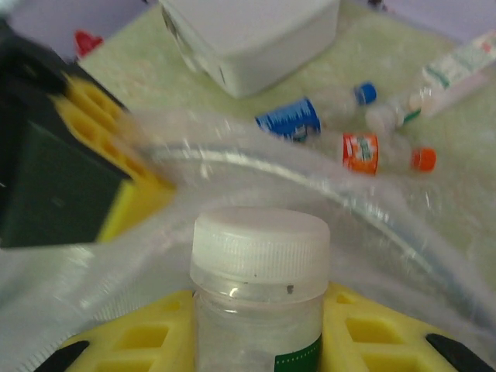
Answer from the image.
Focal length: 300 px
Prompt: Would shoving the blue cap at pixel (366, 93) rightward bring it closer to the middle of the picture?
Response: No.

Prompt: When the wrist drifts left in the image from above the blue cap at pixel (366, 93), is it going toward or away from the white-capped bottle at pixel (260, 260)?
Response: Toward.

